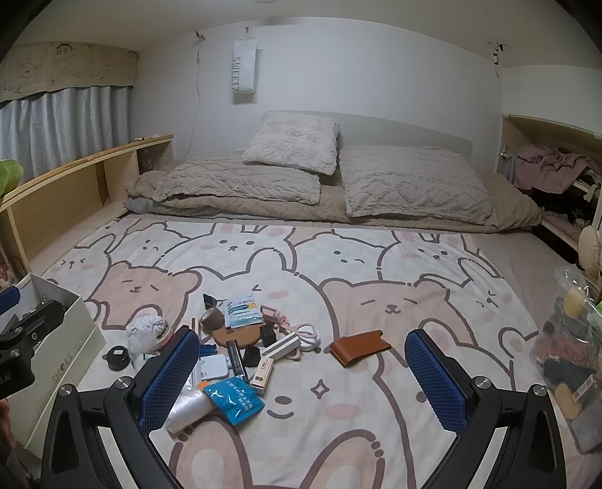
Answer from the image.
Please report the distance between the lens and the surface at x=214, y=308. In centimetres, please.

41.7 centimetres.

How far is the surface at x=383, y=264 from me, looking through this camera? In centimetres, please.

62.6 centimetres.

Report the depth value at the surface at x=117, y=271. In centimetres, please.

54.1 centimetres.

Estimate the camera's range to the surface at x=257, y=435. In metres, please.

0.239 metres.

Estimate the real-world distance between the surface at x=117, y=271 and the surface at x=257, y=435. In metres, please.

0.581 metres.

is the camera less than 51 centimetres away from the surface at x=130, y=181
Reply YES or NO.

NO.

